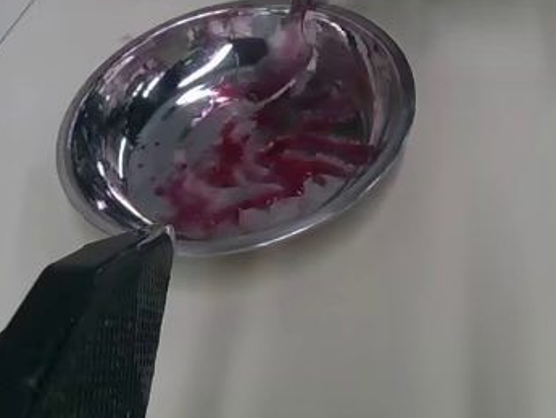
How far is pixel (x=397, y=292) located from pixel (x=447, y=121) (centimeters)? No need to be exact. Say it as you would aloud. eight centimetres
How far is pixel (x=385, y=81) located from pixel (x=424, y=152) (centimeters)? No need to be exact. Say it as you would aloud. three centimetres
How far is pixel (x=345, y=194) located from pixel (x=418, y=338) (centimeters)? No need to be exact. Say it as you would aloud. five centimetres
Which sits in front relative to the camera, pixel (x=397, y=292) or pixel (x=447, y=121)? pixel (x=397, y=292)
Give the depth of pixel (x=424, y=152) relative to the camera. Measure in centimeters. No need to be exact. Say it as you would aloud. twenty-four centimetres
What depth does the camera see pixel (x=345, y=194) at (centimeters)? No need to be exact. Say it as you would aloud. twenty-two centimetres
